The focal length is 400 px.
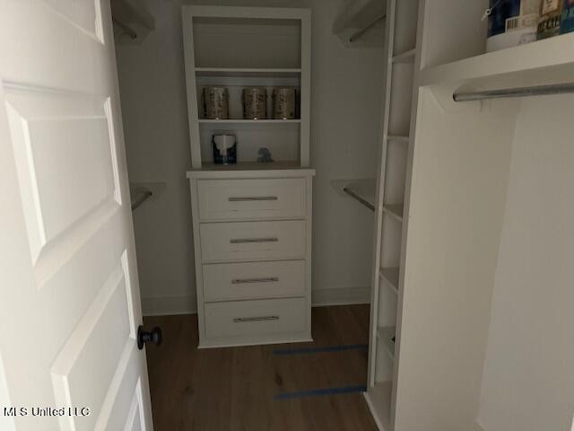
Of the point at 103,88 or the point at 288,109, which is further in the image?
the point at 288,109

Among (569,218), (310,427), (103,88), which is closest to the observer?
(103,88)

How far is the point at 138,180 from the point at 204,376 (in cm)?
125

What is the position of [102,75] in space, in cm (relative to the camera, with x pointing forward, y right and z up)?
(81, -38, 29)

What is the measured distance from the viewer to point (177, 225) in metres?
2.63

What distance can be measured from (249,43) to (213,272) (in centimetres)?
138

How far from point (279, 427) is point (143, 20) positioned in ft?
6.97

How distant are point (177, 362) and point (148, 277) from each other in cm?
69

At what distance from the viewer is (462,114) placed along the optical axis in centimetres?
133

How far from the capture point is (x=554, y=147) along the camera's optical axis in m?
1.21

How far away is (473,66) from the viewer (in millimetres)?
970

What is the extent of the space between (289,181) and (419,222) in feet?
3.03

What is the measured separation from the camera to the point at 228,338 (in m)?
2.41

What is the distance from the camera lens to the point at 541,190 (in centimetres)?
127

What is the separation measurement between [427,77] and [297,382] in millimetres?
1609

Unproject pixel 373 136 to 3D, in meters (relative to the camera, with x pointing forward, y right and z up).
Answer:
(2.63, 0.57, 0.52)

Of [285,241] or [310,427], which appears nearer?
[310,427]

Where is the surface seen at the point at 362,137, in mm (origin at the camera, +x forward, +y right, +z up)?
(2623, 500, 512)

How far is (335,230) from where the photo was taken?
2773 mm

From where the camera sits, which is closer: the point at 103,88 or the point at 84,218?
the point at 84,218

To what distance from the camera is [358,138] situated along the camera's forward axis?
262 cm

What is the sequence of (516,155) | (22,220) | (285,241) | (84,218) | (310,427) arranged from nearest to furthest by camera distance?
(22,220) → (84,218) → (516,155) → (310,427) → (285,241)

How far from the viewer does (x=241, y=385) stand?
2072 mm
